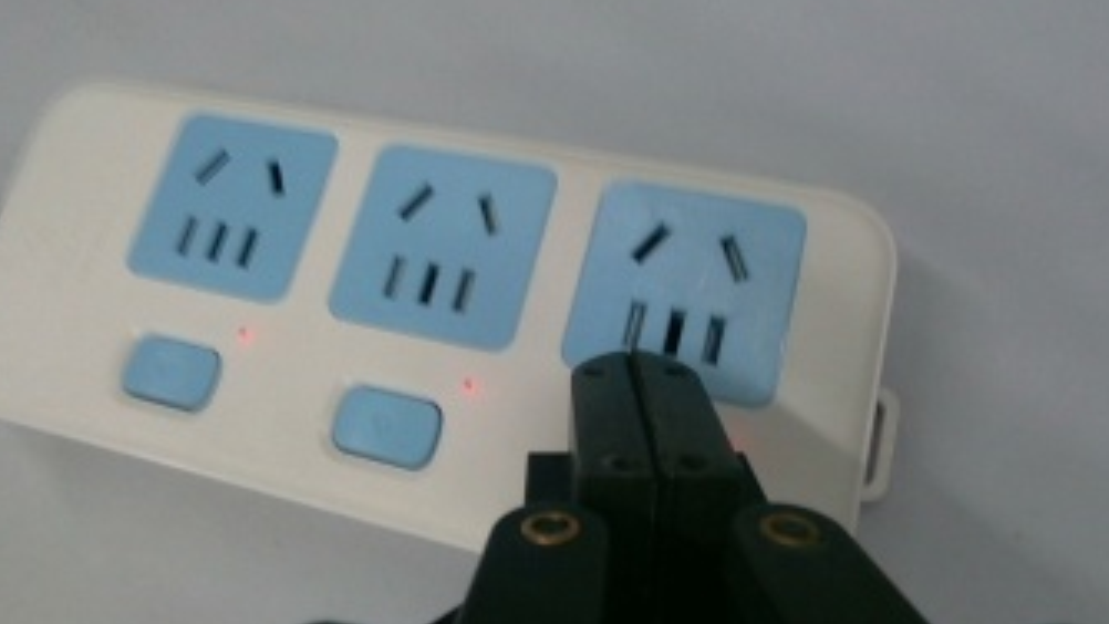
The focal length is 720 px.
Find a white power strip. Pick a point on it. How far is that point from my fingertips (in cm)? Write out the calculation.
Where the fingertips would meet: at (610, 400), depth ~ 11.2 cm
White power strip: at (293, 297), depth ~ 12.5 cm
Ahead = object depth - fingertip depth = 12.5 - 11.2 = 1.3 cm
Right of the fingertips ~ -5.4 cm
Down from the fingertips ~ -1.7 cm
Distance = sqrt(ahead**2 + right**2 + down**2) = sqrt(1.3**2 + (-5.4)**2 + (-1.7)**2) = 5.8 cm
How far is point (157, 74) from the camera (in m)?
0.180
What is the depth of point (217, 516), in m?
0.147
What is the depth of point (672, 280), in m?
0.116
